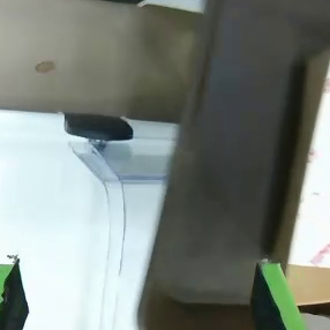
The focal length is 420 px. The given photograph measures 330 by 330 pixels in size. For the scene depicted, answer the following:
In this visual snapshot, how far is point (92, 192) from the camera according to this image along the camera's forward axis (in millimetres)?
385

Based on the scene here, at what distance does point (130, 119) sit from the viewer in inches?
14.55

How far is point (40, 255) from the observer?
1.256 ft

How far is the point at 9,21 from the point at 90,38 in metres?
0.07

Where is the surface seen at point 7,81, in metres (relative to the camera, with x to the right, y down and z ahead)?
(-0.137, -0.074, 0.343)

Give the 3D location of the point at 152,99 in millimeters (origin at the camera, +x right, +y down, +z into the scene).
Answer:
(-11, -61, 389)

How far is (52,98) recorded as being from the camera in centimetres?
35.9

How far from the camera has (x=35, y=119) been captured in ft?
1.09

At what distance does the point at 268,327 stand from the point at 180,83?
306 millimetres

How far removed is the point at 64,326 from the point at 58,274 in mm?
64

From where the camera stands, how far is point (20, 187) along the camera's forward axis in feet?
1.18

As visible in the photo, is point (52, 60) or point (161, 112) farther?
point (161, 112)

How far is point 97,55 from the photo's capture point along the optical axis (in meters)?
0.36

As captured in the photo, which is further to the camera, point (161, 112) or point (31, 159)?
point (161, 112)

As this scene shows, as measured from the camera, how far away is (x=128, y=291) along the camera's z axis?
424 mm

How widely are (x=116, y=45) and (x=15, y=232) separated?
197 mm

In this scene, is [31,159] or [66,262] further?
[66,262]

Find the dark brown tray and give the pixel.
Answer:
(245, 103)
